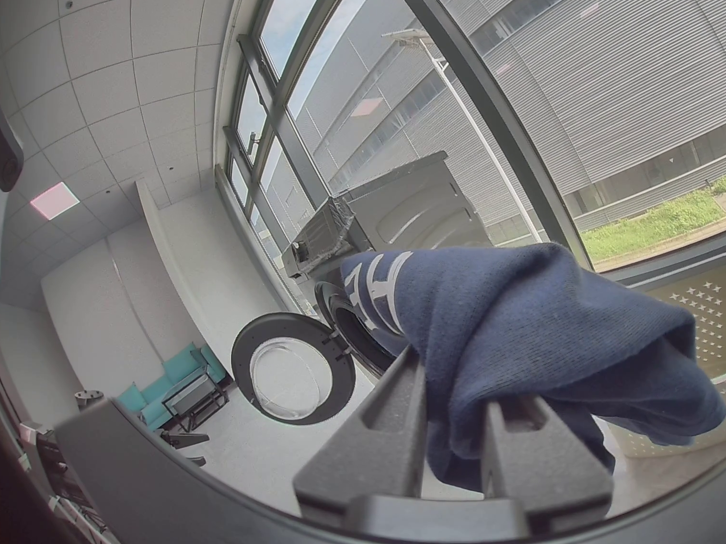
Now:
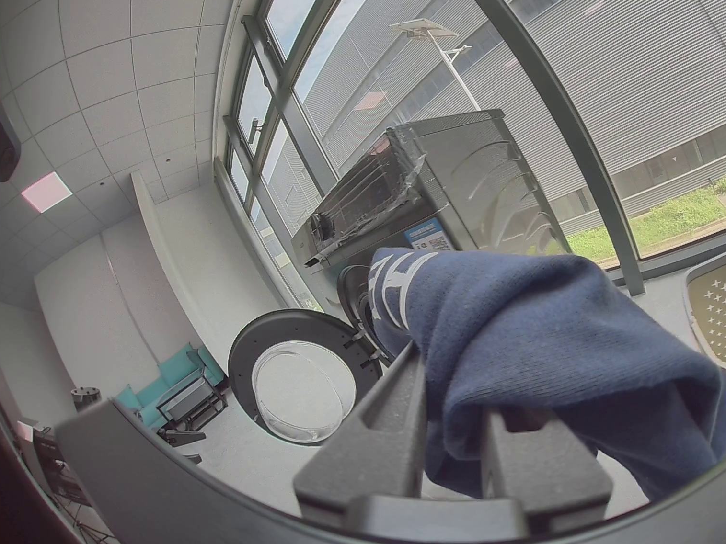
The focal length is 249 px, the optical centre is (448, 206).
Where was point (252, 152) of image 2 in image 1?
[251, 161]
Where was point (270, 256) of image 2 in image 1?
[268, 258]
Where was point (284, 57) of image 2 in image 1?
[277, 76]
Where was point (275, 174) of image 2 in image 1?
[273, 181]
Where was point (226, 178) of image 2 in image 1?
[227, 185]
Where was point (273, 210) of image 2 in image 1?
[271, 216]
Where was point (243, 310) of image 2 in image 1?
[243, 309]
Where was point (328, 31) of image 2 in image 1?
[316, 55]
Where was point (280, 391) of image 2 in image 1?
[272, 378]
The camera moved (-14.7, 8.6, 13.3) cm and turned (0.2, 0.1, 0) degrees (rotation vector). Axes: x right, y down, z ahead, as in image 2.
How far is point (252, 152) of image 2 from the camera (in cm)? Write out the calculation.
In image 1: (251, 161)
Lens distortion: too large to triangulate
Depth by eye: about 241.7 cm
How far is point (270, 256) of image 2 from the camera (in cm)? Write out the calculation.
In image 1: (268, 258)
Lens distortion: too large to triangulate
Depth by eye: about 317.8 cm
